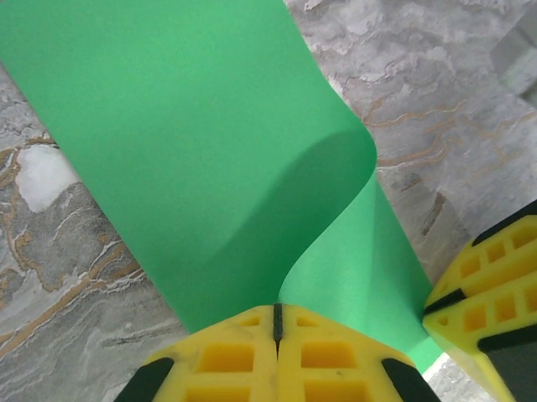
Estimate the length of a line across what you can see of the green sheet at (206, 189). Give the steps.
Real span ≈ 9.5 cm
Endpoints: (127, 244), (339, 99)
Span in pixels = √((339 - 127)² + (244 - 99)²) = 257 px
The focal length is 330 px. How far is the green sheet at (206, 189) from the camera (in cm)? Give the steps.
Distance from the camera = focal length × real span / span in pixels = 330 × 9.5 / 257 = 12.2 cm
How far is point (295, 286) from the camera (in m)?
0.123
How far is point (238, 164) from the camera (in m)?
0.117
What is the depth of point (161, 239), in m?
0.107
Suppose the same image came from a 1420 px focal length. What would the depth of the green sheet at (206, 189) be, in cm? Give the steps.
Distance from the camera = focal length × real span / span in pixels = 1420 × 9.5 / 257 = 52.5 cm
